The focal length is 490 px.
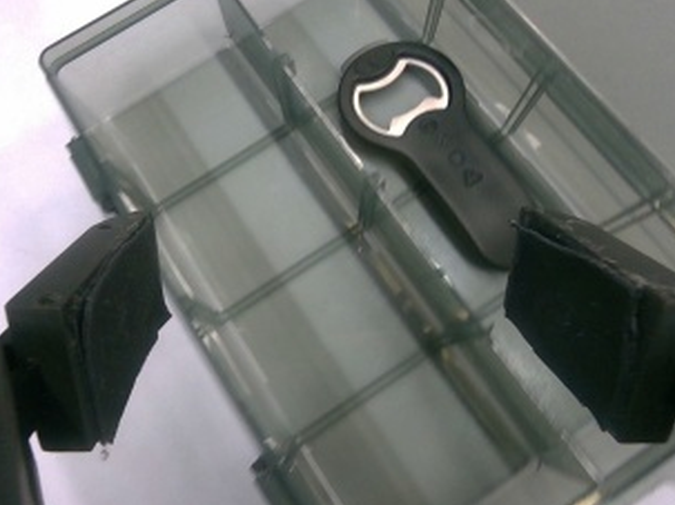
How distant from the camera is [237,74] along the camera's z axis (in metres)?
0.193

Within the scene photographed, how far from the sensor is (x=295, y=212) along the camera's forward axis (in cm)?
18.0

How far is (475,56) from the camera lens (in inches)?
7.64

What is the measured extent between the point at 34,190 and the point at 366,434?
0.511 feet

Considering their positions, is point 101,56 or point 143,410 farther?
point 101,56

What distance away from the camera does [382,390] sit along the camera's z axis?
0.166 metres

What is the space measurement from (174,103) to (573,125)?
0.154 meters

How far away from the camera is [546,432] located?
162 mm

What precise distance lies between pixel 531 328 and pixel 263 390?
0.322 feet

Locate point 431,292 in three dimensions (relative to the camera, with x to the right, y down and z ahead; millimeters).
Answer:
(32, 14, 173)

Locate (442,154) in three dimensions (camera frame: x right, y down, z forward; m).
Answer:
(0.037, -0.035, 0.175)

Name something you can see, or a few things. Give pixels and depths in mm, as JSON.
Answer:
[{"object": "opener", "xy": [435, 143], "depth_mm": 176}, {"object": "box", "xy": [297, 259], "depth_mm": 176}]

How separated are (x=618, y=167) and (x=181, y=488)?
0.625 ft

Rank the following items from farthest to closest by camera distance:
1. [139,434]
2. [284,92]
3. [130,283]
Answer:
[284,92], [139,434], [130,283]

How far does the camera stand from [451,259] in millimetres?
173

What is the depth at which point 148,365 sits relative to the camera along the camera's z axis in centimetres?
16.6

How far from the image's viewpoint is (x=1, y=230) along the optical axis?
0.178 m
